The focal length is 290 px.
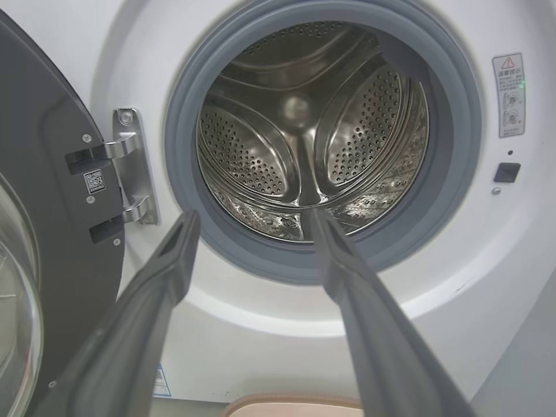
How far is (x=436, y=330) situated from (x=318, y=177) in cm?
44.0

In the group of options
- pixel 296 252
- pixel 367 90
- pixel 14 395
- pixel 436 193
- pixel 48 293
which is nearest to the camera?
pixel 14 395

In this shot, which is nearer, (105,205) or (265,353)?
(105,205)

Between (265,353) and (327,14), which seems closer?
(327,14)

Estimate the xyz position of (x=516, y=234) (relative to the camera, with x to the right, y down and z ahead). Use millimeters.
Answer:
(278, 31, 343)

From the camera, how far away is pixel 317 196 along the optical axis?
0.781m

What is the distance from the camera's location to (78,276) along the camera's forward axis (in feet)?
0.888

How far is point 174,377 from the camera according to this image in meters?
0.493

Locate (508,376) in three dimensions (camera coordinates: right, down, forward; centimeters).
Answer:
(49.0, 35.6, 61.9)

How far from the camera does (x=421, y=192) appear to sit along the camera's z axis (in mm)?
376

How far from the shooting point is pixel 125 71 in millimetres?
276

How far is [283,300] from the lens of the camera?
0.425m

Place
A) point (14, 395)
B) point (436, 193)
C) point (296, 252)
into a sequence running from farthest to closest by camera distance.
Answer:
point (296, 252) → point (436, 193) → point (14, 395)

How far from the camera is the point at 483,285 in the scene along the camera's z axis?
376 millimetres

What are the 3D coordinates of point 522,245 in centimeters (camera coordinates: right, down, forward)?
(28.7, 4.3, 34.6)

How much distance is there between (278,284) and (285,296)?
0.082ft

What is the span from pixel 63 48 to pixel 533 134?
477 millimetres

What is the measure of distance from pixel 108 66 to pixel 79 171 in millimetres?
108

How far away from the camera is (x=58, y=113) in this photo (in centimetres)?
22.1

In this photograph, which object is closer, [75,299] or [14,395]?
[14,395]

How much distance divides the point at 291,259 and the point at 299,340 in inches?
5.01

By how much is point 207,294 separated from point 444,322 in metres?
0.337

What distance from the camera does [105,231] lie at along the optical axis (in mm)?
289
